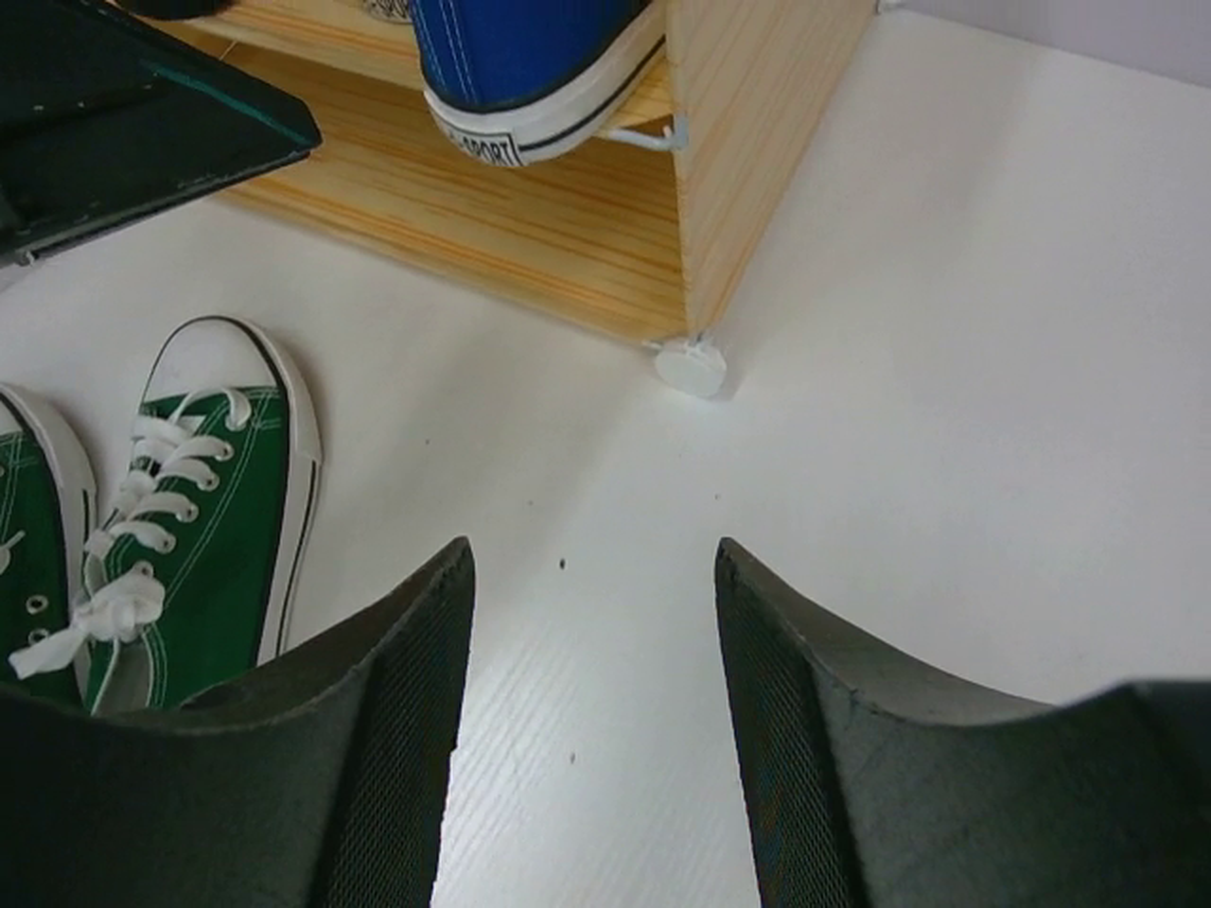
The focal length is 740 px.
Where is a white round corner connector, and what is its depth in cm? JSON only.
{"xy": [691, 367], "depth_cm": 36.9}
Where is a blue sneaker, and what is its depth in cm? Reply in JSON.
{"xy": [526, 76], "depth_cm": 22.5}
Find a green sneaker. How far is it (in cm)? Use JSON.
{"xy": [195, 557], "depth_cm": 33.3}
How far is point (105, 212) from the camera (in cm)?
17.6
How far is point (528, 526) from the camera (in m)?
0.37
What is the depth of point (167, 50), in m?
0.18
